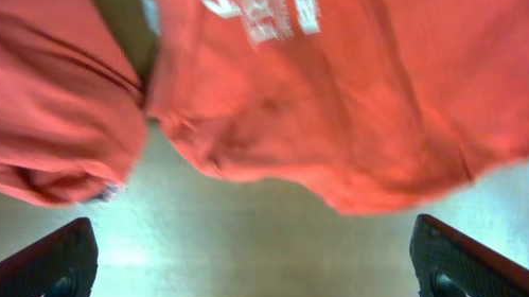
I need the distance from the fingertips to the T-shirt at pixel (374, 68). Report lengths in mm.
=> roughly 244 millimetres
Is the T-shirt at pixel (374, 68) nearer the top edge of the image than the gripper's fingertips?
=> yes
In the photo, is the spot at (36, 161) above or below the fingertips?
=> above
